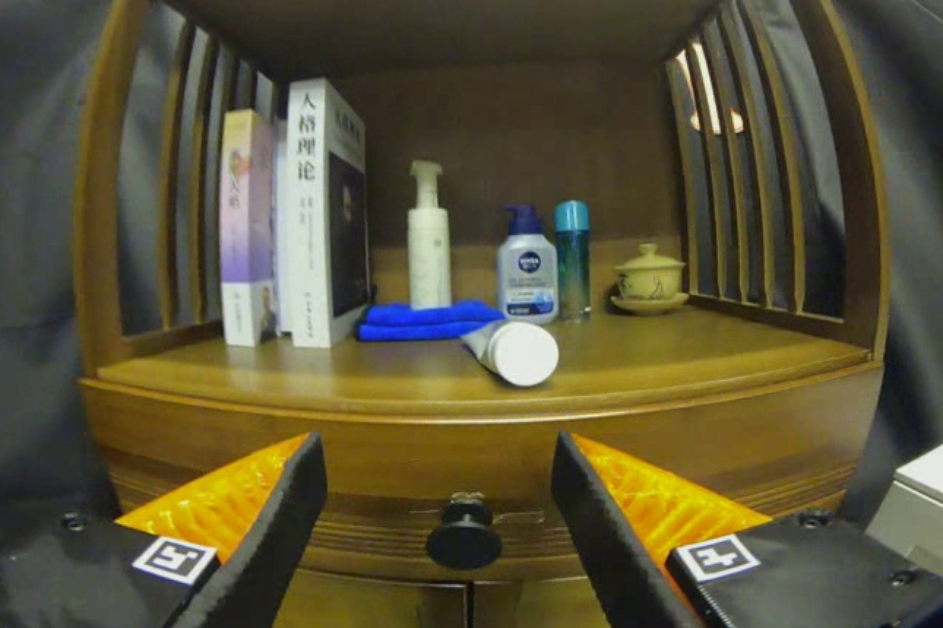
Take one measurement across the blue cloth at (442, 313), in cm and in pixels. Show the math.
True size ≈ 12.1 cm
Edges: (367, 313), (500, 313)
Apparent size = 500 - 367 = 133 px
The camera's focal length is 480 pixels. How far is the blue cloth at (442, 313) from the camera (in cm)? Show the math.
Depth = focal length × true size / apparent size = 480 × 12.1 / 133 = 43.7 cm
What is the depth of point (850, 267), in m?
0.247
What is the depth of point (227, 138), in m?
0.394
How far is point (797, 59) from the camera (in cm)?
97.8
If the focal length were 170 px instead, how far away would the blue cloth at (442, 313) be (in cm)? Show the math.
Depth = focal length × true size / apparent size = 170 × 12.1 / 133 = 15.5 cm
